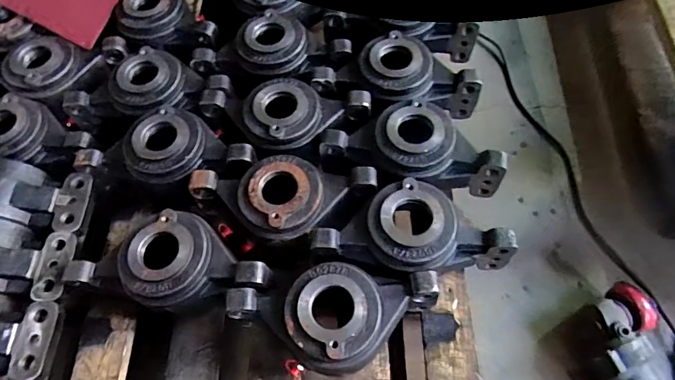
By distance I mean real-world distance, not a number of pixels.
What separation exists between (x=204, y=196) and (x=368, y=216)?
0.679 ft

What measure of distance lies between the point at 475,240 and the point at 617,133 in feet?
1.312

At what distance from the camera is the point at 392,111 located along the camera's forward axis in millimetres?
568

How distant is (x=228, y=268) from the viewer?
50.8 cm

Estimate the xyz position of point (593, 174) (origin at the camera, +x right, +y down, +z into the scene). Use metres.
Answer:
(0.426, -0.026, 0.762)

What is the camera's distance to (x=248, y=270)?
0.492 meters

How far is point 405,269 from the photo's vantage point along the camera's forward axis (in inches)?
19.53

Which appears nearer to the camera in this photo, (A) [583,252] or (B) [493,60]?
(A) [583,252]

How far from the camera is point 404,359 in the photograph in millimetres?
599

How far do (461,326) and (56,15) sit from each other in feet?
2.363

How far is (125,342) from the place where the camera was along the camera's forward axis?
550mm

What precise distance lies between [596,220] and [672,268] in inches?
4.92

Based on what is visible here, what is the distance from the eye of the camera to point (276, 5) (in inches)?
26.59

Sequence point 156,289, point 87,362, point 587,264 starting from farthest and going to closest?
point 587,264
point 87,362
point 156,289

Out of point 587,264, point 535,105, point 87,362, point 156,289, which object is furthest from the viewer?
point 535,105

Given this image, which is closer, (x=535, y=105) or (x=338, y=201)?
(x=338, y=201)

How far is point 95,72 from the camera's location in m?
0.688

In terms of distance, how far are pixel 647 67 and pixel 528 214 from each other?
34.7cm

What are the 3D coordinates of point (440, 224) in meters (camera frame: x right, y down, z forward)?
(0.112, 0.038, 0.498)

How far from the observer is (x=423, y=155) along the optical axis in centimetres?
54.5

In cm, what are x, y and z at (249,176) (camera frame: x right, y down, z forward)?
(-10.4, -1.6, 54.0)

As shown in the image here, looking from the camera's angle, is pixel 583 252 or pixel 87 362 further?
pixel 583 252

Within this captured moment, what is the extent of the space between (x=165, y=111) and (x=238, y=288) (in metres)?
0.259
